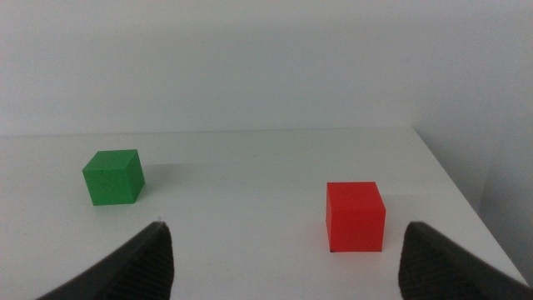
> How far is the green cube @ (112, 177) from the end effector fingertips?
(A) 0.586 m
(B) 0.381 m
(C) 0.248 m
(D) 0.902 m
B
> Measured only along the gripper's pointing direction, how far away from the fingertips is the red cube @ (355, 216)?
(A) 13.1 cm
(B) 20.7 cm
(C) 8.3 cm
B
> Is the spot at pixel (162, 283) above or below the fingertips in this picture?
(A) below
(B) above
A
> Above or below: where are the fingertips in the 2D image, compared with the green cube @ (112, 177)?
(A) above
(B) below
B
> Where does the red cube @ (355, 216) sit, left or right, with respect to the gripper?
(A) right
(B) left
A
